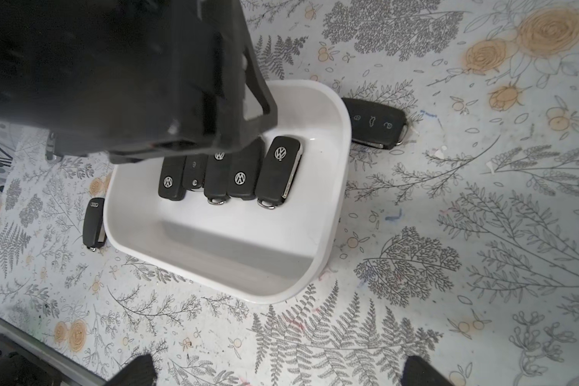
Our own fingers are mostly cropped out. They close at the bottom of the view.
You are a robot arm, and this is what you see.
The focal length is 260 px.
Please estimate the fingertips' distance from the grey fern-printed table cover @ 431,272. Reply in plain English.
Answer:
Straight-line range from the fingertips to the grey fern-printed table cover @ 431,272: 15.8 cm.
